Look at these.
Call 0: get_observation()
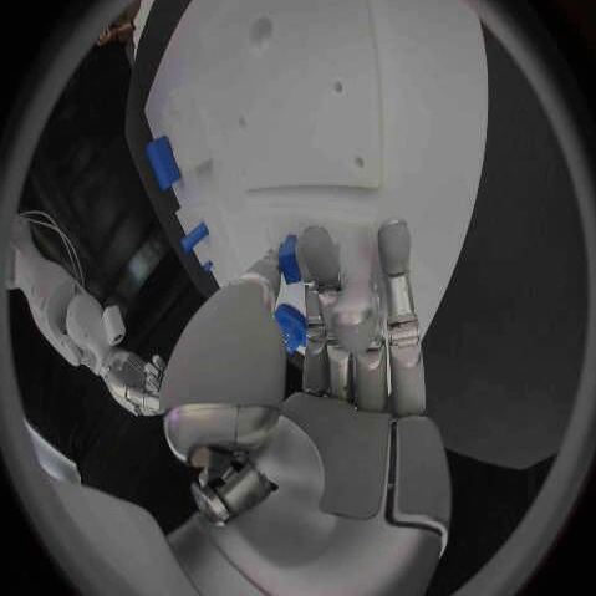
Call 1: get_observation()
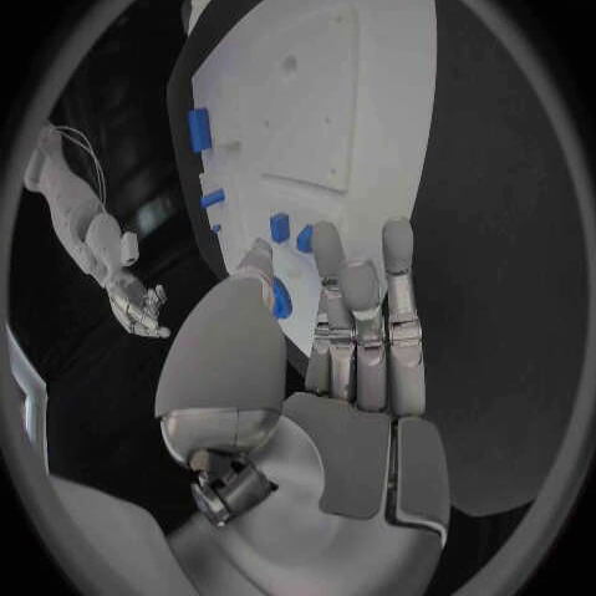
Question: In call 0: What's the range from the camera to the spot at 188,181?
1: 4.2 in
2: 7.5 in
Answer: 2: 7.5 in

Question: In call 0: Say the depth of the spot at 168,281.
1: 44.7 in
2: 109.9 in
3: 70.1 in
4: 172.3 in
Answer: 1: 44.7 in

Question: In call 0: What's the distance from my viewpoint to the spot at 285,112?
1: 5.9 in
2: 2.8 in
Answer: 2: 2.8 in

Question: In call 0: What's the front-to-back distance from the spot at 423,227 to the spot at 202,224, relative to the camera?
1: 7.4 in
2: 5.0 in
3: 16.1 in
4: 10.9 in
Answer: 2: 5.0 in

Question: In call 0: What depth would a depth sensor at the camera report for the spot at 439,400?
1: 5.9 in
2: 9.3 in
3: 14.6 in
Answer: 1: 5.9 in

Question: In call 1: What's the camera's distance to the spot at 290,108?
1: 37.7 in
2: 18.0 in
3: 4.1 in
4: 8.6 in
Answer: 3: 4.1 in

